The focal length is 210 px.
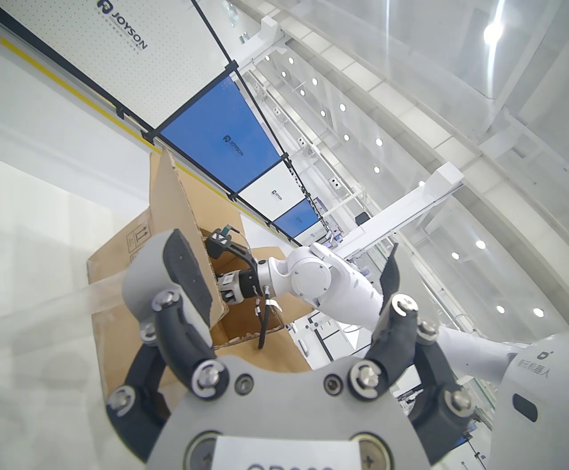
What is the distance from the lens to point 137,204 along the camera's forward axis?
146.5cm

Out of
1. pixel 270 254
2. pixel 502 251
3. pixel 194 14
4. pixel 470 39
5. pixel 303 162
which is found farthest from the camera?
pixel 303 162

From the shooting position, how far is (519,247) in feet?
13.834

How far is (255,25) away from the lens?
6.070 metres

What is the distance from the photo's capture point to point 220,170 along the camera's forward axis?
2.795 meters

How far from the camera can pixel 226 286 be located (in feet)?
1.271

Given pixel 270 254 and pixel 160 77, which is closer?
pixel 270 254

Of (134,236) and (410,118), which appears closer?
(134,236)

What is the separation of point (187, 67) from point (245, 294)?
7.257 ft

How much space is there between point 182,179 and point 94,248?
211 millimetres

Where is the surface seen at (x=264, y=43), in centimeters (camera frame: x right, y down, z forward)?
(-68.8, -539.6, 573.5)

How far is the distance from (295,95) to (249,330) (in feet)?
28.055

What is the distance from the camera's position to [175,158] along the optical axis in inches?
90.91

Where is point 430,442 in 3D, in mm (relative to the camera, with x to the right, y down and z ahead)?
(40, 59, 54)

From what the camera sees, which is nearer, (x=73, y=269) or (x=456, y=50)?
(x=73, y=269)

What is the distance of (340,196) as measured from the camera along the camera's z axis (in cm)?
702.6

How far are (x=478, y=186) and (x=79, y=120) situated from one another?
6.127 meters

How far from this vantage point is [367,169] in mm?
6824

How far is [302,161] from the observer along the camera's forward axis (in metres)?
7.086

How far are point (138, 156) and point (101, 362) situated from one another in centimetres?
202.5

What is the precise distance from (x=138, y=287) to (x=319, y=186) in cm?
724.2

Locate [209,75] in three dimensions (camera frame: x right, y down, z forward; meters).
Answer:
(-0.722, -1.453, 1.865)

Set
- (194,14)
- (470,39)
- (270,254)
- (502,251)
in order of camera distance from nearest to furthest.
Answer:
(270,254)
(194,14)
(470,39)
(502,251)
